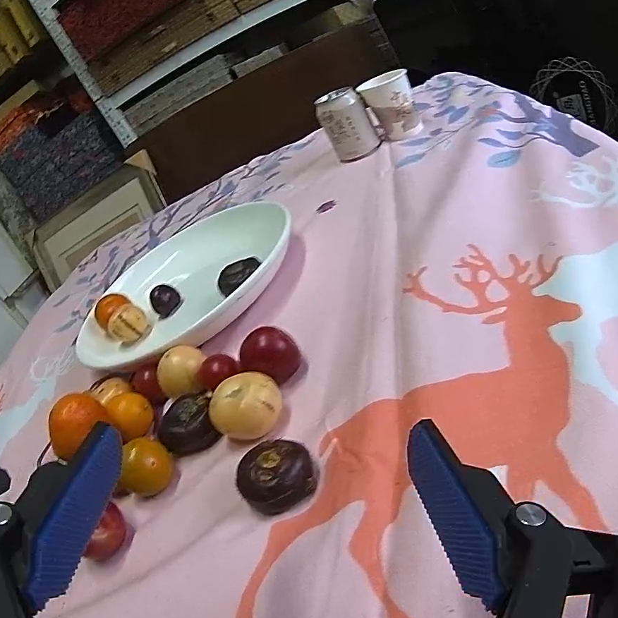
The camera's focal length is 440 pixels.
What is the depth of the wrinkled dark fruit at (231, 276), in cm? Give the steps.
Real size ≈ 4.1 cm
Endpoints: (218, 289), (253, 257)
Size in pixels = √((253 - 218)² + (289 - 257)²) = 47 px
Distance from the camera = focal length × real size / size in pixels = 440 × 4.1 / 47 = 38.4 cm
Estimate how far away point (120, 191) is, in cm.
140.6
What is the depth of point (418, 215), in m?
0.344
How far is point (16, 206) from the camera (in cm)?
160.7
